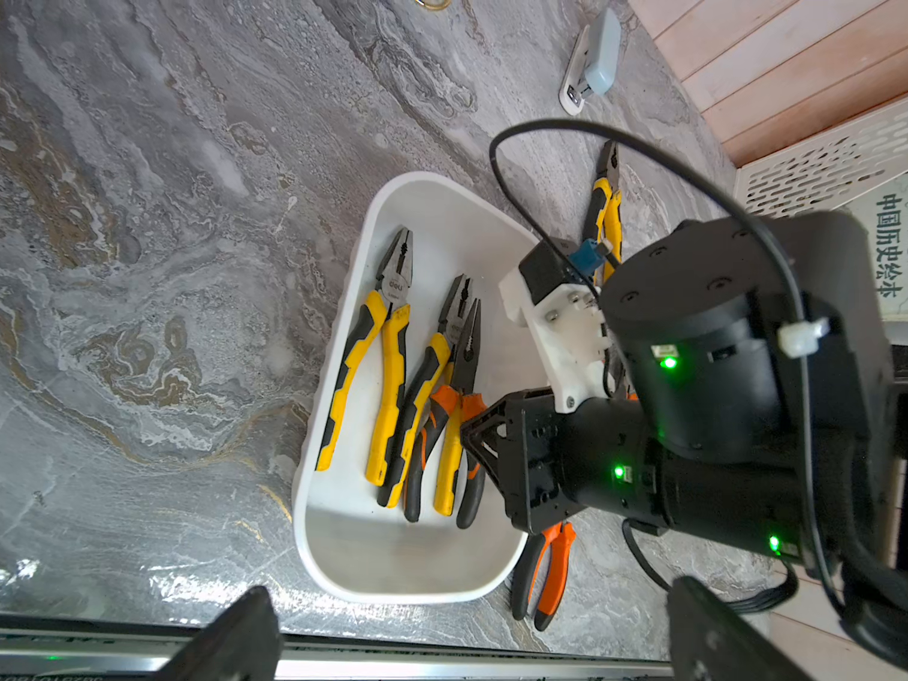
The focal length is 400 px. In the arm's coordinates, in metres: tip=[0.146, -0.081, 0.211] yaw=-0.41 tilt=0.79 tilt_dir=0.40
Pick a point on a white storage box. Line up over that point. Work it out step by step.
White storage box: at (372, 558)
Going straight down, the gripper lands at: (293, 473)
Gap right in the picture: about 0.045 m
Gap up in the picture: about -0.053 m
Picture right, in the arm's axes = (cos(yaw), sin(yaw)) = (cos(-0.41), sin(-0.41)) = (0.917, -0.399)
Picture up, in the arm's axes = (-sin(yaw), cos(yaw)) = (0.399, 0.917)
Move = gap right * picture right + gap up * picture up = 0.045 * (0.917, -0.399) + (-0.053) * (0.399, 0.917) = (0.020, -0.067) m
Goal = tip + move = (0.146, -0.081) + (0.020, -0.067) = (0.166, -0.148) m
Length of the move = sqrt(0.020^2 + (-0.067)^2) = 0.070 m
Lined up already (within 0.02 m)? 0.070 >= 0.02, so no
